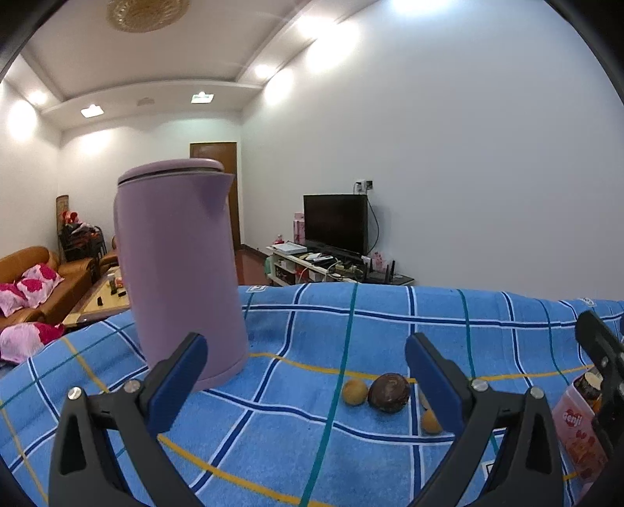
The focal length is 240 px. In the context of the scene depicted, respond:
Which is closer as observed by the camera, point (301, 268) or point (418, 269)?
point (418, 269)

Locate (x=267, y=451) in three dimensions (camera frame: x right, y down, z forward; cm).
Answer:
(-3.3, 15.3, 13.5)

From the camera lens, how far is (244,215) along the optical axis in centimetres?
418.5

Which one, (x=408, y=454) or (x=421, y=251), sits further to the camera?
(x=421, y=251)

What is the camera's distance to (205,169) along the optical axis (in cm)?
19.2

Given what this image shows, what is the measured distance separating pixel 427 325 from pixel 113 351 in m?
0.405

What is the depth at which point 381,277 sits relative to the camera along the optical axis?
1.444m

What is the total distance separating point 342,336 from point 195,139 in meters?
4.474

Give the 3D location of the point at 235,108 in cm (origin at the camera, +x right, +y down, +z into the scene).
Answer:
(-140.0, -275.8, 373.6)

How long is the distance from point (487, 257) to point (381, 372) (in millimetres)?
1238

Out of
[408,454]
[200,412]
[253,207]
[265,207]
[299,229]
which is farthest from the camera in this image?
[253,207]

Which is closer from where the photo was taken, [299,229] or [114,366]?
[114,366]

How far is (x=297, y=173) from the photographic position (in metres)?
2.551

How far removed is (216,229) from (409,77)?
176.6 centimetres

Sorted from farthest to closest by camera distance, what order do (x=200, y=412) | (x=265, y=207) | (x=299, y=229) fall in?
(x=265, y=207)
(x=299, y=229)
(x=200, y=412)

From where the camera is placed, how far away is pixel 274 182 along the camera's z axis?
3.066 metres

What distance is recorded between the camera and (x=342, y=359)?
24.9 centimetres

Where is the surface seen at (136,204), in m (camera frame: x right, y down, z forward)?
(-0.151, -0.045, 0.163)

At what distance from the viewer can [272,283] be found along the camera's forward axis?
8.496 feet

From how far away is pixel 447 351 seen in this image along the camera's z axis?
0.765 ft

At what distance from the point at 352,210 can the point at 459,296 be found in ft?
4.953

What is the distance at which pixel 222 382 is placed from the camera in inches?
8.55

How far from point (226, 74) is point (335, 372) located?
12.817 feet
